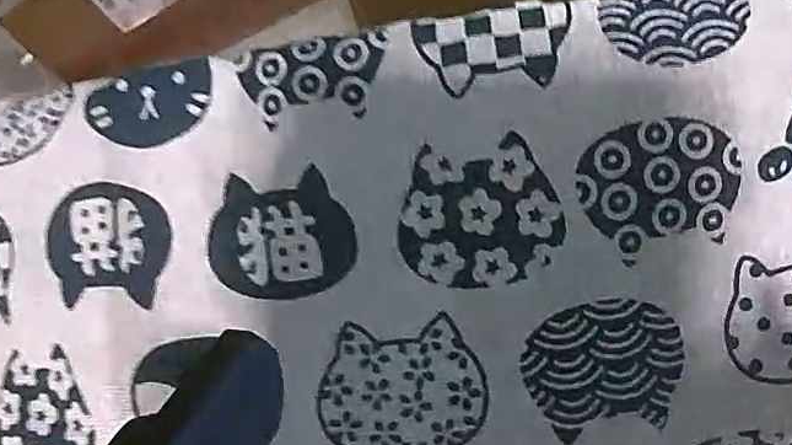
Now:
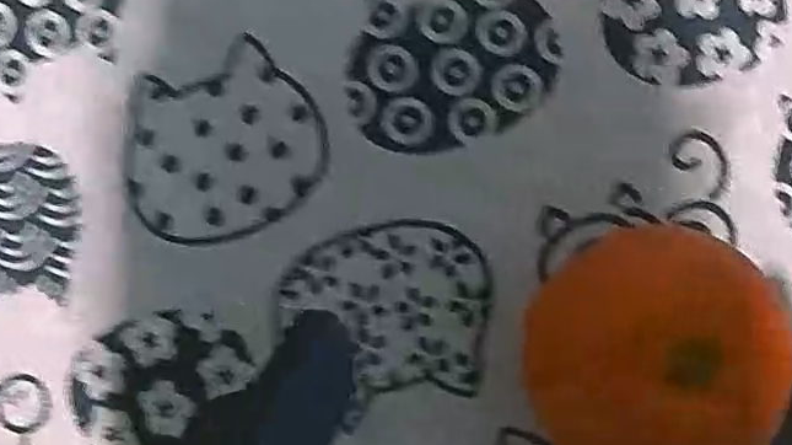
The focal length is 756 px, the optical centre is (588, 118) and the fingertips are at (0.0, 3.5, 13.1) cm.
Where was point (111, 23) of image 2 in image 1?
[722, 214]
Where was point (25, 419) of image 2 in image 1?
out of view
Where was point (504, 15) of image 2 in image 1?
out of view
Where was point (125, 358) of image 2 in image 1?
out of view
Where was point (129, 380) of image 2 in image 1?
out of view
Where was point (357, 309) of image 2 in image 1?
out of view
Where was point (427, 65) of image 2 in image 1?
out of view
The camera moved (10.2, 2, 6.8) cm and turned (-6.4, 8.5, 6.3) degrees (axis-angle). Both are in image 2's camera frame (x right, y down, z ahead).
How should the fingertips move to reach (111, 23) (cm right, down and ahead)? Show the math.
In image 1: (722, 214)
Lens distortion: too large to triangulate
Depth ≈ 12.7 cm
Right of the camera ≈ -9.4 cm
Down from the camera ≈ -1.9 cm
From the fingertips = (right, down, depth) − fingertips = (-9.4, -1.9, 12.7) − (0.0, 3.5, 13.1) = (-9.4, -5.4, -0.4) cm
Between the fingers? no
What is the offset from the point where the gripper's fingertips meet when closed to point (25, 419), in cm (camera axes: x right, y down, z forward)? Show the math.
In image 1: out of view, so can't triangulate
Depth ≈ 11.1 cm
Right of the camera ≈ -11.3 cm
Down from the camera ≈ 6.0 cm
From the fingertips = (right, down, depth) − fingertips = (-11.3, 6.0, 11.1) − (0.0, 3.5, 13.1) = (-11.3, 2.5, -2.0) cm
Between the fingers? no
